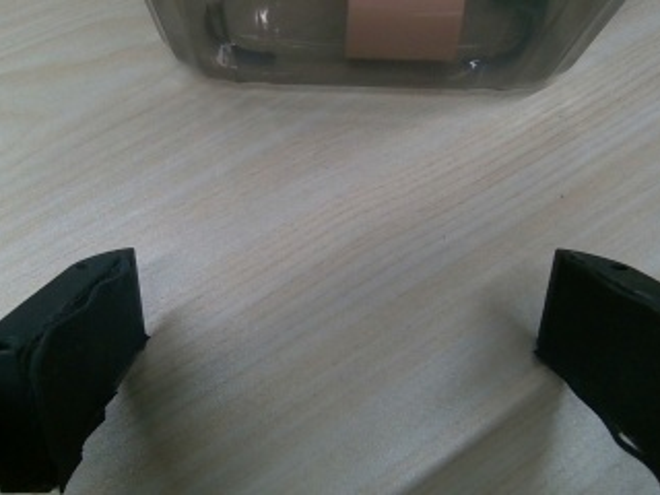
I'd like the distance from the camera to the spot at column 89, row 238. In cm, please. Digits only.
11.2

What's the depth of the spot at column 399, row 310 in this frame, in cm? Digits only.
10.7

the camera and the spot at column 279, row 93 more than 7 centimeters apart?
yes

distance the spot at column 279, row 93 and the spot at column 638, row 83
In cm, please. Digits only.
10.9

